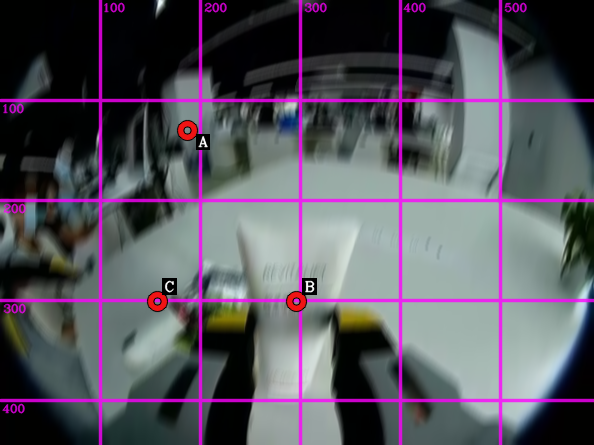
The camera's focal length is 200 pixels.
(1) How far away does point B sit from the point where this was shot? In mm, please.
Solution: about 103 mm
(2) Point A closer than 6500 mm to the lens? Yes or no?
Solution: yes
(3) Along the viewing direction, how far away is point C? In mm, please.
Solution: about 268 mm
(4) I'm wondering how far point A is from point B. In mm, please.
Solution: about 4708 mm
